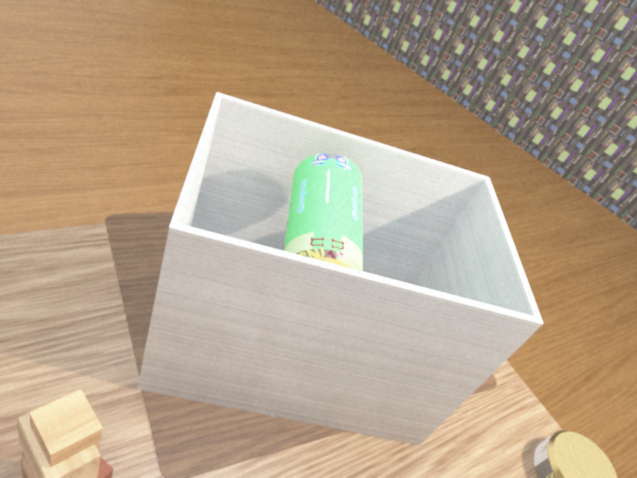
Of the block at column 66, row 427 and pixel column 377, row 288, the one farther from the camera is pixel column 377, row 288.
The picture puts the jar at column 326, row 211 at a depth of 458 mm.
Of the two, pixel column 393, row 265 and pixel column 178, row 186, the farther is pixel column 178, row 186.
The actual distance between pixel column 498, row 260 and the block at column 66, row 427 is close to 385 mm.
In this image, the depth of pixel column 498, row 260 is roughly 503 mm.
